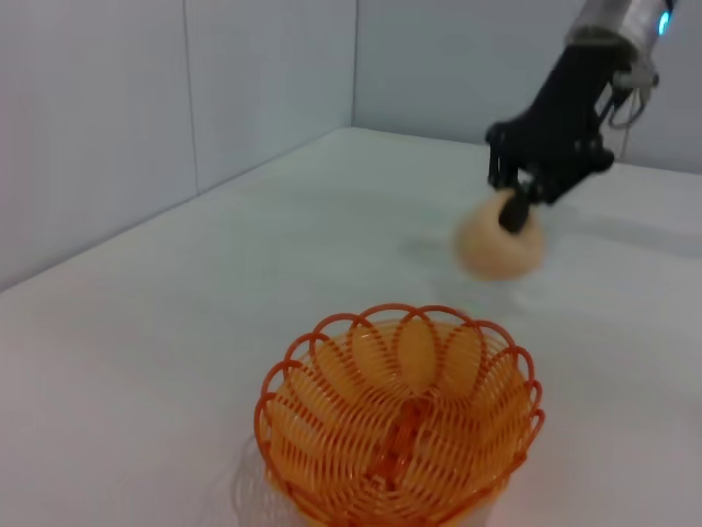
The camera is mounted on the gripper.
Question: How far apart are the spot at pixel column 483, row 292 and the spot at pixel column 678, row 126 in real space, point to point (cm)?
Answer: Estimated: 47.8 centimeters.

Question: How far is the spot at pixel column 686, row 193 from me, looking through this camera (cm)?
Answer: That's 78.2 centimeters.

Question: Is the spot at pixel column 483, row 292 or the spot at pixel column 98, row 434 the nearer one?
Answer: The spot at pixel column 98, row 434, I think.

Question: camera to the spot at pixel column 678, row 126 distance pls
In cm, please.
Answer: It's roughly 84.7 centimeters from the lens.

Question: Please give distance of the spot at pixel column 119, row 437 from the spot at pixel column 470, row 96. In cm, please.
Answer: Around 69.8 centimeters.

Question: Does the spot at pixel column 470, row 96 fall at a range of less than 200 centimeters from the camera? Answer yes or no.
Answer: yes

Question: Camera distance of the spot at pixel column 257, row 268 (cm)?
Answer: About 55.8 centimeters from the camera.

